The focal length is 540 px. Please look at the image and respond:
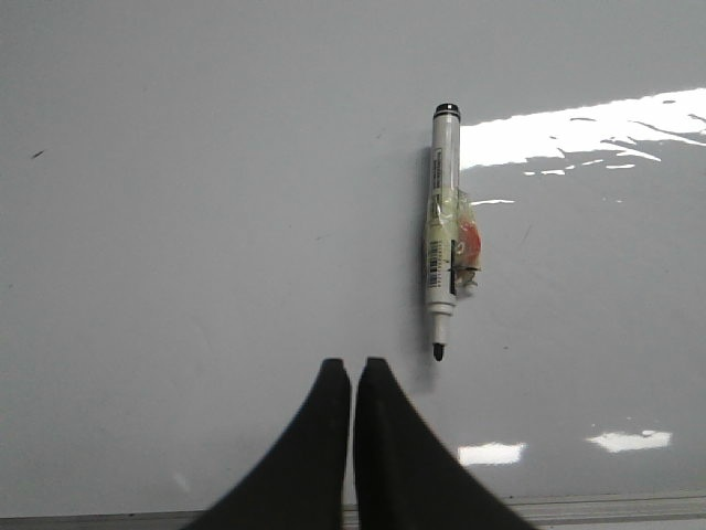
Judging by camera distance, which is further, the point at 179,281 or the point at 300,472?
the point at 179,281

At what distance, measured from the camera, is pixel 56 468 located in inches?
10.67

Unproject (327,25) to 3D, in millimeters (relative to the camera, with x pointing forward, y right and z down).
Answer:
(356, -17, -141)

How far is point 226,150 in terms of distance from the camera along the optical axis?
1.081 feet

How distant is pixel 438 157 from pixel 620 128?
110 mm

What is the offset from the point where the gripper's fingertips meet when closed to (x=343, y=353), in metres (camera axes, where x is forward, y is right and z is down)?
(0.163, -0.005, 0.024)

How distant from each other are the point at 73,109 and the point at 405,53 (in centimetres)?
21.4

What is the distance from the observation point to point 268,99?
0.340m

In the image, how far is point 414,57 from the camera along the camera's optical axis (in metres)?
0.340

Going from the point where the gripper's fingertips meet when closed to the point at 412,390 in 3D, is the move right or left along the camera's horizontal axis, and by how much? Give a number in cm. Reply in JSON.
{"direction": "right", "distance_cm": 2.9}

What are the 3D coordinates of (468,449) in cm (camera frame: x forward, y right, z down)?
(25.9, 5.4, 9.8)

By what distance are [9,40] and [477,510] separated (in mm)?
438

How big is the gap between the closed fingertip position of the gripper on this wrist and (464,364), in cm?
16.8

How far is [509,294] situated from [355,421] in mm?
194

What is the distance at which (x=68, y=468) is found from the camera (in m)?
0.271

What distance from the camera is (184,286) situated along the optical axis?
0.300 metres

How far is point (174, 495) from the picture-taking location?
0.262m

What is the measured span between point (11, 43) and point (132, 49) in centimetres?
9.0

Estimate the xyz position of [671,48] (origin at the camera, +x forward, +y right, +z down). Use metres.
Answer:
(0.326, 0.189, -0.116)

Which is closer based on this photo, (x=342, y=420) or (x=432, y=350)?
(x=342, y=420)

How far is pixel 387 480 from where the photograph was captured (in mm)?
72

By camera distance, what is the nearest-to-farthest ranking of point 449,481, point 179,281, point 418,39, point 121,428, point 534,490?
1. point 449,481
2. point 534,490
3. point 121,428
4. point 179,281
5. point 418,39

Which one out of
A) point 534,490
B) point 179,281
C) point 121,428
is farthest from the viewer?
point 179,281

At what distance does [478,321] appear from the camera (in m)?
0.279

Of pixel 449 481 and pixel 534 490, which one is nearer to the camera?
pixel 449 481

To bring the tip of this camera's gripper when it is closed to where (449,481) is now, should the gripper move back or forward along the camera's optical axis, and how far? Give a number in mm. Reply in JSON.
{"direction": "back", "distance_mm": 44}

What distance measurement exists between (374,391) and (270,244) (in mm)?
215
